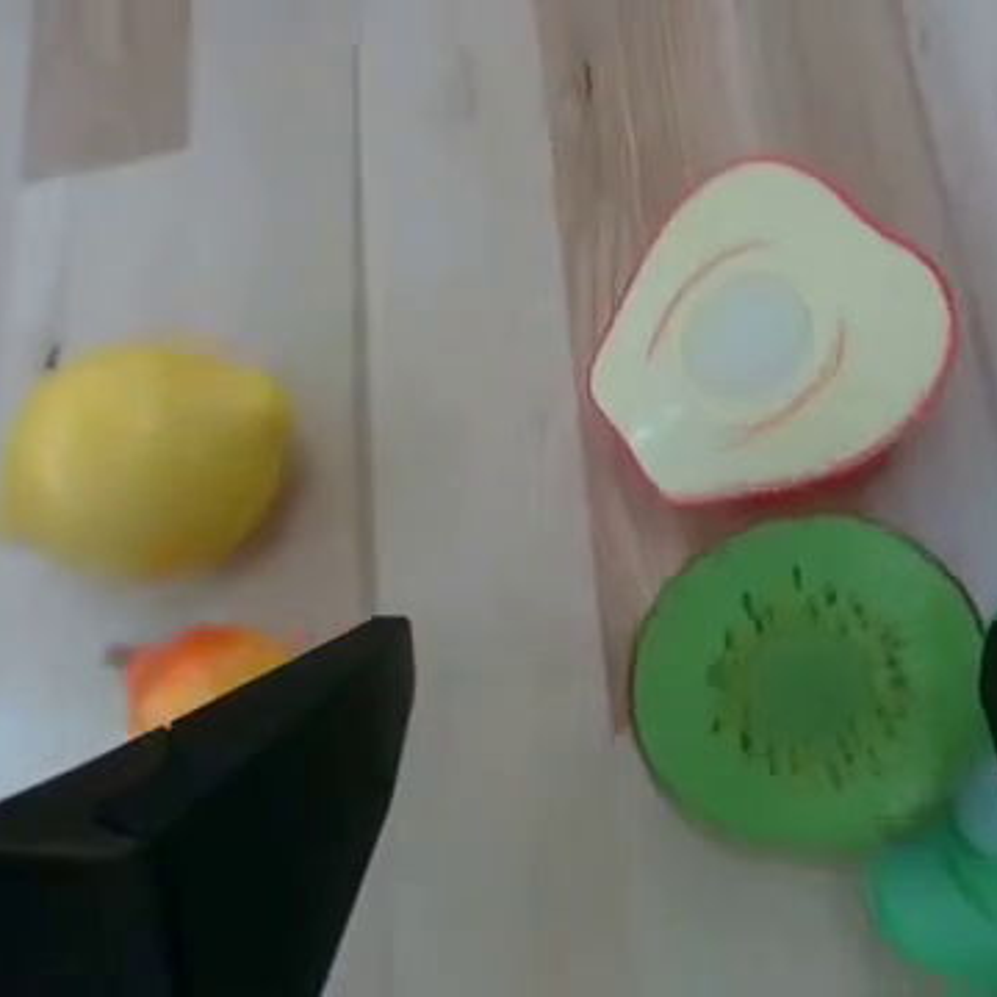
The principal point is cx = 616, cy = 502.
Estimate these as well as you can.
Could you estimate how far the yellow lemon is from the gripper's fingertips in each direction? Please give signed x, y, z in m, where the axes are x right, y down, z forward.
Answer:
[-0.092, -0.024, 0.046]
